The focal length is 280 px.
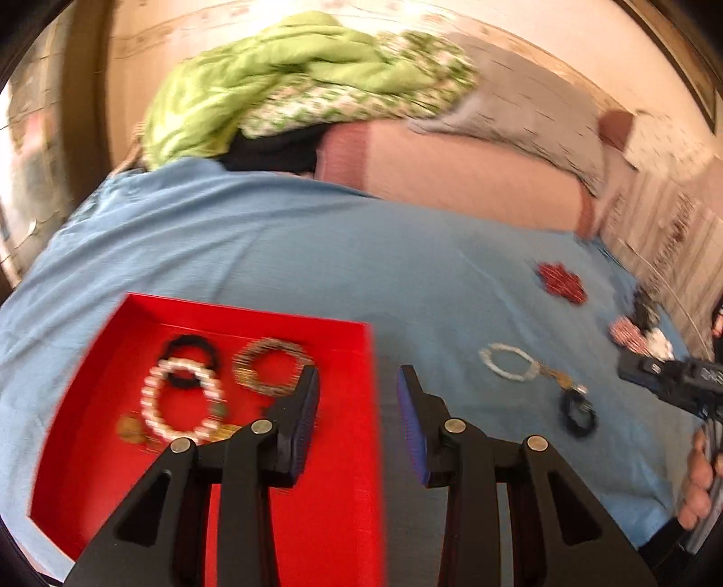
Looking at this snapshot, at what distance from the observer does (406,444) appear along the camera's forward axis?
7.25 inches

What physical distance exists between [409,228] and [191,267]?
34.4 cm

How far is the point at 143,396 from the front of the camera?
0.531 ft

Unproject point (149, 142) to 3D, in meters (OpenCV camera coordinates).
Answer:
(-0.506, -0.387, 0.440)

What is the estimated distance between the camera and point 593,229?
0.627 m

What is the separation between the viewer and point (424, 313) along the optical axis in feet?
0.983

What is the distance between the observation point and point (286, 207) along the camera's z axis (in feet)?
1.442

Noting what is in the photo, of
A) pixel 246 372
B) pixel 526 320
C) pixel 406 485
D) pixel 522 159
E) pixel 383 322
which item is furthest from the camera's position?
pixel 522 159

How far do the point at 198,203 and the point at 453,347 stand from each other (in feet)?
1.436

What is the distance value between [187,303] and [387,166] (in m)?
0.500

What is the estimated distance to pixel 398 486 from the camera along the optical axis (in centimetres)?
15.8

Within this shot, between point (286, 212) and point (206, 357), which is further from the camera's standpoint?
point (286, 212)

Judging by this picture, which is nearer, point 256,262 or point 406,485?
point 406,485

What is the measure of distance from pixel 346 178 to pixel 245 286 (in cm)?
39.7

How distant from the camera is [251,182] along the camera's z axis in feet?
1.493

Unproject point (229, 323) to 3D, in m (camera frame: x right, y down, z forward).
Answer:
(-0.112, 0.019, 0.220)

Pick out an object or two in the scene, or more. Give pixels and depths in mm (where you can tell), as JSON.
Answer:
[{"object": "pink pillow", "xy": [451, 171], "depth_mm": 555}, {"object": "black band", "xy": [180, 345]}, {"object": "red tray", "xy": [353, 451], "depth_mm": 173}, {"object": "white pearl bracelet", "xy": [155, 415]}, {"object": "brown beaded bracelet", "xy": [253, 378]}]

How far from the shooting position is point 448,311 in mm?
307
